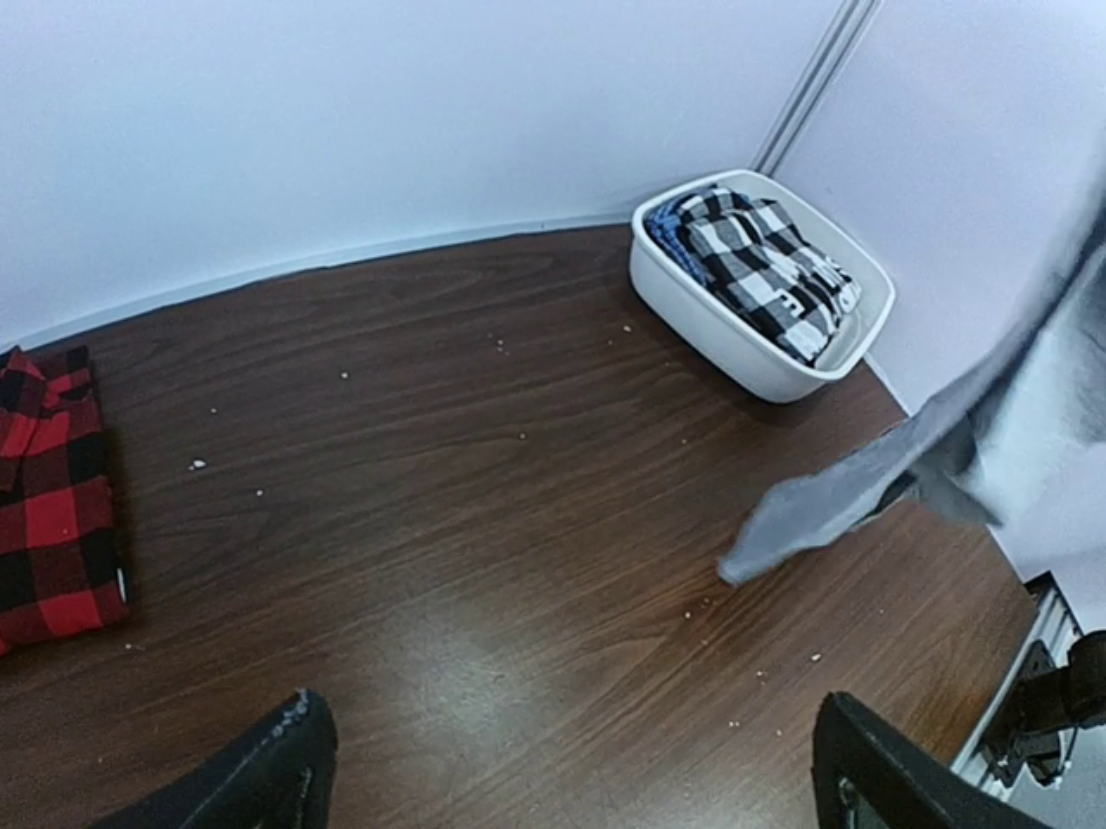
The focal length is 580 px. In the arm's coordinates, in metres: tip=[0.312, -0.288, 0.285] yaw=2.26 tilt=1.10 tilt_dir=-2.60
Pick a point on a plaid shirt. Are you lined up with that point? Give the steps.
Plaid shirt: pixel (75, 577)
Going straight down, the gripper lands at: (440, 782)
Gap right in the image ≈ -0.252 m
Gap up in the image ≈ 0.072 m
Image right, in the arm's axes = (cos(yaw), sin(yaw)) = (cos(2.26), sin(2.26)) = (-0.636, 0.772)
Image up, in the arm's axes = (-sin(yaw), cos(yaw)) = (-0.772, -0.636)
Move = gap right × image right + gap up × image up = -0.252 × (-0.636, 0.772) + 0.072 × (-0.772, -0.636) = (0.105, -0.240) m
Goal = tip + move = (0.312, -0.288) + (0.105, -0.240) = (0.417, -0.528) m
Distance to move = √(0.105² + (-0.240)²) = 0.262 m
Lined up (within 0.02 m)? 0.262 ≥ 0.02, so no
